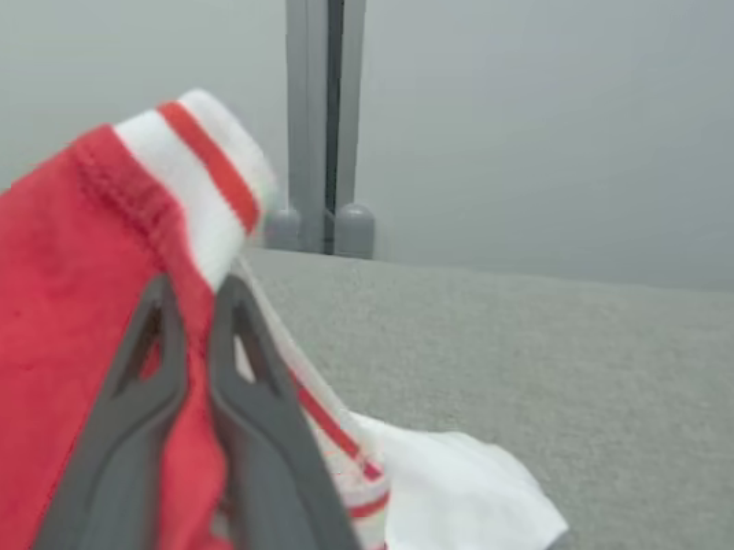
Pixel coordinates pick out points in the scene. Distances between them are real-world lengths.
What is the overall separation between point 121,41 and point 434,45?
0.924 feet

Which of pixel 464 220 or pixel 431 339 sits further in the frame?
pixel 464 220

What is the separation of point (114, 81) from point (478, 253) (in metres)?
0.390

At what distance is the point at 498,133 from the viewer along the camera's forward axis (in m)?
0.624

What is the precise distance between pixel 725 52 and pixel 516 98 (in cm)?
14.9

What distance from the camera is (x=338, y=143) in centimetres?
64.2

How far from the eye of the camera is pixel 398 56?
59.3 centimetres

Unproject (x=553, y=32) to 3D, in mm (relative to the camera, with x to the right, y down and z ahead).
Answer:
(144, -193, 572)

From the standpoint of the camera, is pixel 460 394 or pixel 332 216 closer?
pixel 460 394

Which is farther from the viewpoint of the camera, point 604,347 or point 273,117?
point 273,117

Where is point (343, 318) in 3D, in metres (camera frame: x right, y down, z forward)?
(-0.012, 0.021, 0.331)

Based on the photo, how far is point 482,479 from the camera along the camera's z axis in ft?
0.736

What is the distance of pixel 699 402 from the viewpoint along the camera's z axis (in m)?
0.302

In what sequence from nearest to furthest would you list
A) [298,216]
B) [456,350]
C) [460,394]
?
[460,394] < [456,350] < [298,216]

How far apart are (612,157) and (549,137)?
54mm

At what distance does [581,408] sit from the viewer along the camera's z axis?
0.290 metres

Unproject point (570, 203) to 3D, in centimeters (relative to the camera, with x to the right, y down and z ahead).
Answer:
(17.5, -6.5, 65.4)

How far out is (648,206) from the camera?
64.7 cm

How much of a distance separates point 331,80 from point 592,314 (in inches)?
13.76

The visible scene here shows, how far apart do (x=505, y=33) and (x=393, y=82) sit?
0.316 feet

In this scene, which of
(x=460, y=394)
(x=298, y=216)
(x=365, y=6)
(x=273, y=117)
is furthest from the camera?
(x=298, y=216)

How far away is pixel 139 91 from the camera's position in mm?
614

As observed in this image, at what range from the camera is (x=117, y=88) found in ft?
2.019
